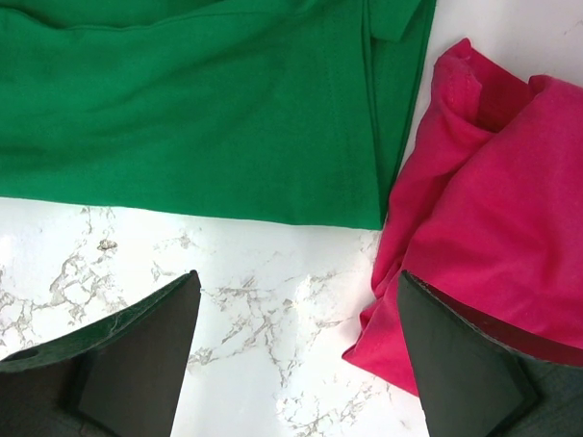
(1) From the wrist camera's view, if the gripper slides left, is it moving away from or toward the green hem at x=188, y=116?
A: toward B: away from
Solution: A: toward
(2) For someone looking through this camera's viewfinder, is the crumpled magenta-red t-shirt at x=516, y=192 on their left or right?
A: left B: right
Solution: B: right
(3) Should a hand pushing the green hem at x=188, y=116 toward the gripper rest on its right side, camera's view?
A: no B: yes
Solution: A: no
